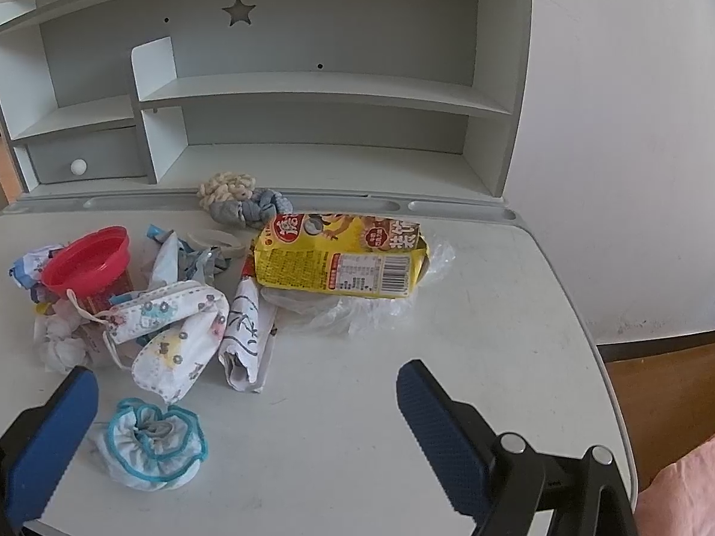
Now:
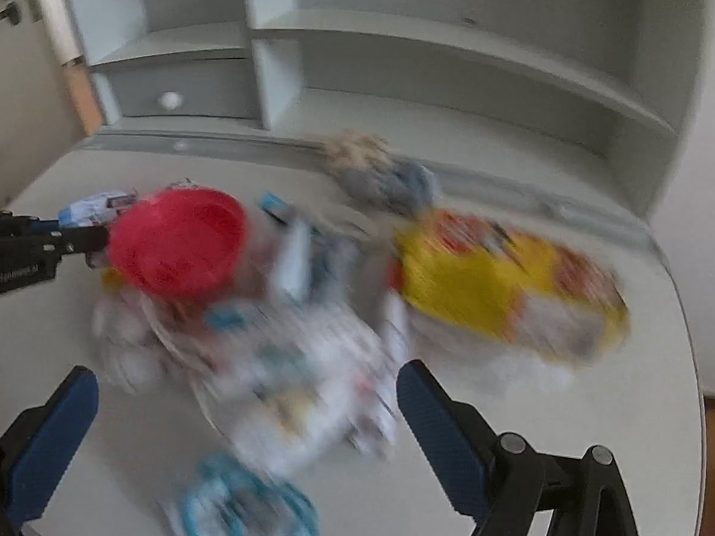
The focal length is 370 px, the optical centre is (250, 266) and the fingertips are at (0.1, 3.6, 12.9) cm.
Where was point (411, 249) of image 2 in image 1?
[257, 246]
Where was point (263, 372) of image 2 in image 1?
[146, 323]
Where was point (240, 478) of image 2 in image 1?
[145, 409]
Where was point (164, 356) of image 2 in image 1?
[87, 345]
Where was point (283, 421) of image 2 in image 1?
[165, 356]
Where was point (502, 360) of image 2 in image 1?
[336, 309]
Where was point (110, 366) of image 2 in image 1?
[49, 355]
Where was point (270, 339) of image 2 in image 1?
[148, 302]
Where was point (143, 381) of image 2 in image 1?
[73, 363]
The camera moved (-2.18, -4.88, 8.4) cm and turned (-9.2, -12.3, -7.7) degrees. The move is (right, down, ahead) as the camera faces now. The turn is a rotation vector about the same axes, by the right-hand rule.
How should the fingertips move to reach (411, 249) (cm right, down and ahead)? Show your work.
In image 1: (257, 246)
Lens distortion: too large to triangulate
Estimated depth ≈ 20.4 cm
Right of the camera ≈ 9.5 cm
Down from the camera ≈ -1.0 cm
Offset = (right, down, depth) − fingertips = (9.5, -1.0, 20.4) − (0.1, 3.6, 12.9) = (9.4, -4.6, 7.5) cm
Between the fingers? no
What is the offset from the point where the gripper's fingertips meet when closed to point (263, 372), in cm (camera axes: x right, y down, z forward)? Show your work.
In image 1: (146, 323)
Lens distortion: small
With the camera's turn undone = (146, 323) rotated by (9.2, 12.3, 7.7) degrees = (226, 254)
Parallax in y = 254 − 372 = -118 px
Pixels from centre = 254 − 266 = -12 px
Depth = (focal length × move down − pixels from centre × move ahead) ÷ parallax = (370 × (-4.88) − (-12) × 8.4) ÷ (-118) = (-1805.6 − (-100.8)) ÷ (-118) = -1704.8 ÷ (-118) = 14.4 cm
Right of the camera = (x − centre x) × depth ÷ focal length = (263 − 250) × 14.4 ÷ 370 = 0.5 cm
Down from the camera = (y − centre y) × depth ÷ focal length = (372 − 266) × 14.4 ÷ 370 = 4.1 cm
Offset = (right, down, depth) − fingertips = (0.5, 4.1, 14.4) − (0.1, 3.6, 12.9) = (0.4, 0.5, 1.5) cm
Between the fingers? maybe
